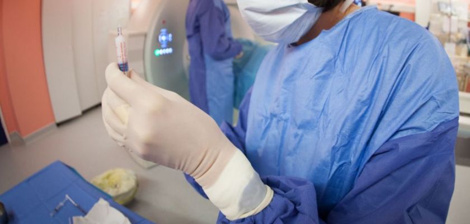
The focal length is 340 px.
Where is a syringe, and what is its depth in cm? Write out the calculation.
Position in the image: (121, 51)
Opposite edges: (118, 26), (126, 75)
Size in pixels = √((126 - 118)² + (75 - 26)²) = 50 px
True size ≈ 6.1 cm
Distance from the camera = focal length × true size / size in pixels = 340 × 6.1 / 50 = 41.5 cm
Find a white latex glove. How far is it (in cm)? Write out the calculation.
Position in the image: (181, 142)
Opposite edges: (107, 80), (264, 206)
Size in pixels = √((264 - 107)² + (206 - 80)²) = 201 px
True size ≈ 22.5 cm
Distance from the camera = focal length × true size / size in pixels = 340 × 22.5 / 201 = 38.1 cm
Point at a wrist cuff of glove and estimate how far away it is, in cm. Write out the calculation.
Position in the image: (239, 190)
Opposite edges: (226, 164), (252, 215)
Size in pixels = √((252 - 226)² + (215 - 164)²) = 57 px
True size ≈ 6.7 cm
Distance from the camera = focal length × true size / size in pixels = 340 × 6.7 / 57 = 40.0 cm
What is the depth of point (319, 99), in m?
0.493
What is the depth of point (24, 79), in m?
0.617
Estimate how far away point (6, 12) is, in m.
0.569
